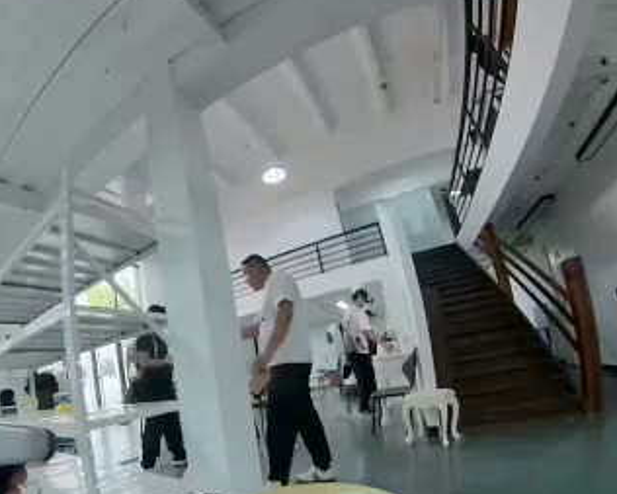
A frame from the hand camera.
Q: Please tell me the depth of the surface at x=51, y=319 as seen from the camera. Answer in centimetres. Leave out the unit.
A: 75.8
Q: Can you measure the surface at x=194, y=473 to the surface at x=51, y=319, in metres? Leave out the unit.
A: 0.862
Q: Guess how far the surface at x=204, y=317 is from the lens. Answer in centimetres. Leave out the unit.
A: 107.8
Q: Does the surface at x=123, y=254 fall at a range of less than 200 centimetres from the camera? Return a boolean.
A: True
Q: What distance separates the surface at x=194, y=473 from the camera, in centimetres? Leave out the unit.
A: 89.4
